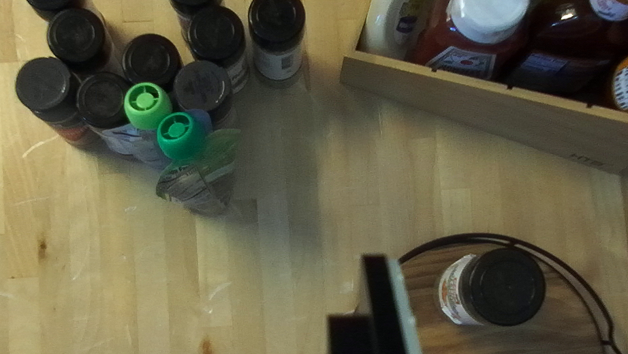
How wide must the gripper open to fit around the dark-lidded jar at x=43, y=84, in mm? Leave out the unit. 37
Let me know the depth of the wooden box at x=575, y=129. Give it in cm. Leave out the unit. 59.0
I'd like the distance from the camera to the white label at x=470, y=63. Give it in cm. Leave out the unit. 57.7
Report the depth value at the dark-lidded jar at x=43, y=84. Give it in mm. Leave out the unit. 538
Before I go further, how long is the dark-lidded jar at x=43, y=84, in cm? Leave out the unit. 8.2
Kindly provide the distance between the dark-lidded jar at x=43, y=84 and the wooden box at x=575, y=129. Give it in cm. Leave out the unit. 42.1
